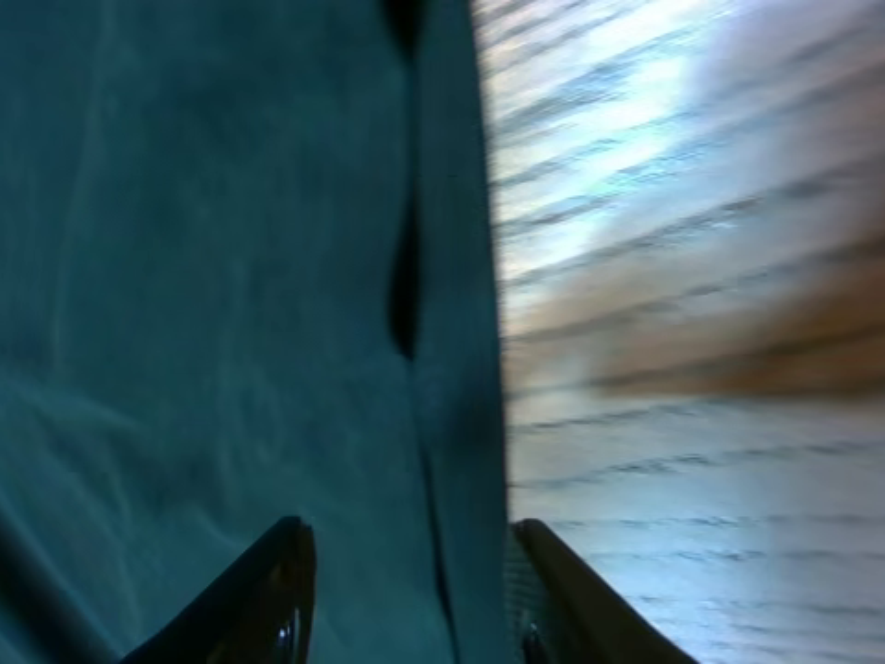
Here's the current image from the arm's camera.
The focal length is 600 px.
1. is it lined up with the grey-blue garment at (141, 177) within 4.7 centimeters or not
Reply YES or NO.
NO
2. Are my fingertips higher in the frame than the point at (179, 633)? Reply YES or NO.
YES
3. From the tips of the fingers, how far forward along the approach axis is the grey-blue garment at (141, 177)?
0.089 meters
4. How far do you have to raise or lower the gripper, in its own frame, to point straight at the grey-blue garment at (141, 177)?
up: 0.042 meters
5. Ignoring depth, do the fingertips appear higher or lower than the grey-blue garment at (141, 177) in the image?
lower
